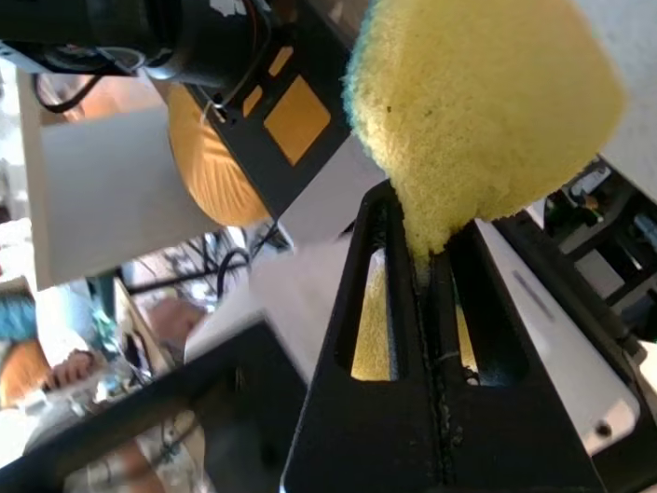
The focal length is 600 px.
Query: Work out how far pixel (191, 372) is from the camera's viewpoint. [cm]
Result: 21.2 centimetres
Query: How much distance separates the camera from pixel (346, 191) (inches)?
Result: 18.4 inches
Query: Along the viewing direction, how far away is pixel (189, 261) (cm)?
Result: 233.8 centimetres
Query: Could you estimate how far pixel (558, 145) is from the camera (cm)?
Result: 12.5 centimetres
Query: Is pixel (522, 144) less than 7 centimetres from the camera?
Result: no
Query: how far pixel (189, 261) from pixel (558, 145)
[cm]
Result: 228.9 centimetres
